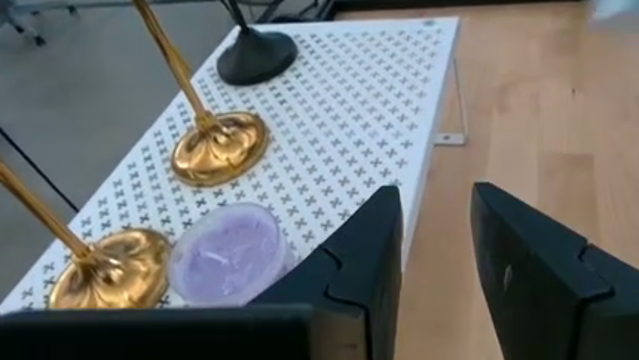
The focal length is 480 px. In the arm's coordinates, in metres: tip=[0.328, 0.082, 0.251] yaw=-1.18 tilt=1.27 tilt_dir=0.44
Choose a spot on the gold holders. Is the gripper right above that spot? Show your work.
Gold holders: at (107, 265)
Going straight down, the gripper lands: below the image
Gap right in the image ~ -0.176 m
Gap up in the image ~ 0.075 m
Image right, in the arm's axes = (cos(yaw), sin(yaw)) = (cos(-1.18), sin(-1.18)) = (0.381, -0.925)
Image up, in the arm's axes = (-sin(yaw), cos(yaw)) = (0.925, 0.381)
Move = gap right * image right + gap up * image up = -0.176 * (0.381, -0.925) + 0.075 * (0.925, 0.381) = (0.002, 0.191) m
Target = tip + move = (0.328, 0.082) + (0.002, 0.191) = (0.330, 0.273) m
Distance to move = sqrt(0.002**2 + 0.191**2) = 0.191 m
Lined up (within 0.02 m)? 0.191 >= 0.02, so no
